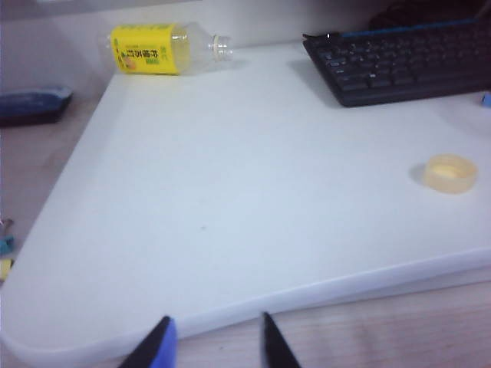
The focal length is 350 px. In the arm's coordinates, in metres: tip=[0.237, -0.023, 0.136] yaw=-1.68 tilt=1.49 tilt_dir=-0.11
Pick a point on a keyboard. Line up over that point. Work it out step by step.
Keyboard: at (439, 59)
Going straight down, the gripper lands: below the picture
Error right in the picture ≈ 0.209 m
Error up in the picture ≈ 0.339 m
Picture right, in the arm's axes = (cos(yaw), sin(yaw)) = (cos(-1.68), sin(-1.68)) = (-0.109, -0.994)
Picture up, in the arm's axes = (-sin(yaw), cos(yaw)) = (0.994, -0.109)
Move = error right × picture right + error up × picture up = 0.209 × (-0.109, -0.994) + 0.339 × (0.994, -0.109) = (0.314, -0.245) m
Goal = tip + move = (0.237, -0.023) + (0.314, -0.245) = (0.551, -0.268) m
Length of the move = √(0.314² + (-0.245)²) = 0.398 m
Lined up already (within 0.02 m)? 0.398 ≥ 0.02, so no
